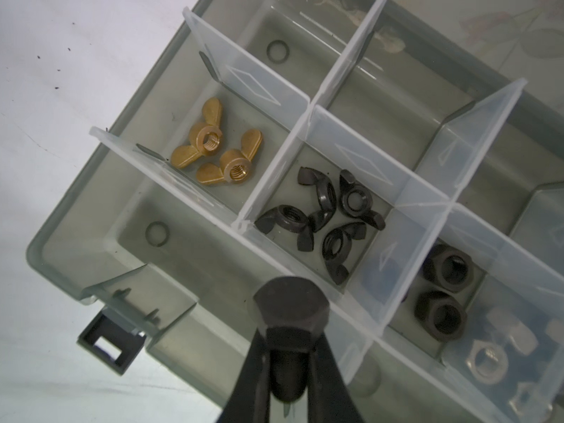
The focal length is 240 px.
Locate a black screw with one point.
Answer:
[290,311]

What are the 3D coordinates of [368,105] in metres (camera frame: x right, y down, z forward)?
(0.059, -0.068, 0.156)

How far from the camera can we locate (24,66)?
0.165 meters

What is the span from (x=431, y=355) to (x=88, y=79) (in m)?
0.287

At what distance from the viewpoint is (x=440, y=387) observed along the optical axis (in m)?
0.096

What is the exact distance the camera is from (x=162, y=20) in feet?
0.535

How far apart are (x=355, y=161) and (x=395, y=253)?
49 millimetres

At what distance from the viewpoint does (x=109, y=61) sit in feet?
0.537

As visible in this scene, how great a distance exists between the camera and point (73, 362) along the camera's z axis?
16.1 cm

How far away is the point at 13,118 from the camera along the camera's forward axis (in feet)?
0.540

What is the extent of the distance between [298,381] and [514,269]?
125mm

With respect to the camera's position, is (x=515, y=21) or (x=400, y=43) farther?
(x=515, y=21)

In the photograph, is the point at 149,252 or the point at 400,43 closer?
the point at 400,43

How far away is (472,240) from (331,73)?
0.106 m

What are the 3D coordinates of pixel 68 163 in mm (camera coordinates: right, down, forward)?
(-145, -31, 163)

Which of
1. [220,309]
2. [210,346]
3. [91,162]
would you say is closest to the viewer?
[91,162]

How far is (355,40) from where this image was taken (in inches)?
3.97

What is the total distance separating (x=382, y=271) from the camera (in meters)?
0.120
